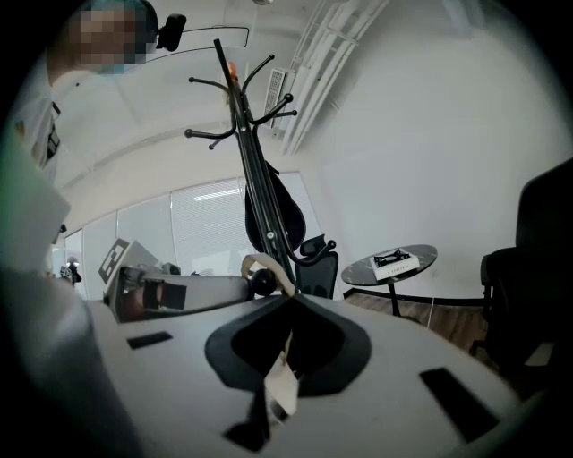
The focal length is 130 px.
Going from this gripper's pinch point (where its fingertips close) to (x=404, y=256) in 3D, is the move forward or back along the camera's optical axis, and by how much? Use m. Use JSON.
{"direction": "forward", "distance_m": 0.561}

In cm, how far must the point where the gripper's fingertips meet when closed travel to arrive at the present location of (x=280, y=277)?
1.1

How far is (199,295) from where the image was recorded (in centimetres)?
8.4

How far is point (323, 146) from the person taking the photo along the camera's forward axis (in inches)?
78.43

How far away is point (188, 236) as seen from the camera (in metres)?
1.58

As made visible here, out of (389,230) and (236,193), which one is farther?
(236,193)

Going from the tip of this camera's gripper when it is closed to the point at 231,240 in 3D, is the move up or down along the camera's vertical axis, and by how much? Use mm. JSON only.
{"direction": "down", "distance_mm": 114}

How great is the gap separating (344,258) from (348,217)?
0.68m

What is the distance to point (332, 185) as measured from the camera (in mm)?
2042

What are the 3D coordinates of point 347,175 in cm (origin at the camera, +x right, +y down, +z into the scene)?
(81.7, -72.6, 173.0)

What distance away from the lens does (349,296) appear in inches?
81.99

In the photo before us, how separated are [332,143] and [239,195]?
1604 mm

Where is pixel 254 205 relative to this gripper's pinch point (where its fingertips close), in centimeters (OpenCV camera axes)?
(-5.7, -9.5, 13.8)

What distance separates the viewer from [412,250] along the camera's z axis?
2.962ft

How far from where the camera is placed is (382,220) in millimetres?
1400

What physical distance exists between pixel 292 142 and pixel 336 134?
2.486 feet

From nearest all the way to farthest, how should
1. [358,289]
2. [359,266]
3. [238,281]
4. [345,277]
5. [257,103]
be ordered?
[238,281]
[345,277]
[359,266]
[257,103]
[358,289]

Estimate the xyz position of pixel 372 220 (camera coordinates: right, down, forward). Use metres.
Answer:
(1.036, -0.091, 1.538)

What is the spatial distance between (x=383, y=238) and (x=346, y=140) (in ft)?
4.47

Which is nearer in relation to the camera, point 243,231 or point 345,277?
point 345,277

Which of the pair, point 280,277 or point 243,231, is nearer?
point 280,277

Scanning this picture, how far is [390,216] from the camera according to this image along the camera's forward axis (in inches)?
50.93

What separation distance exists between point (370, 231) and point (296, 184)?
4.477ft

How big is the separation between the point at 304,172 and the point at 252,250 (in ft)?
5.31

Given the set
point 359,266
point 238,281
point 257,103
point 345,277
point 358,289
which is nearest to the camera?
point 238,281

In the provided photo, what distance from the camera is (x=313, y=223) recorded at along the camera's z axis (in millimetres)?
2177

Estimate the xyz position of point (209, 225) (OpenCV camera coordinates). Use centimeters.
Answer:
(-107.8, -2.6, 168.7)
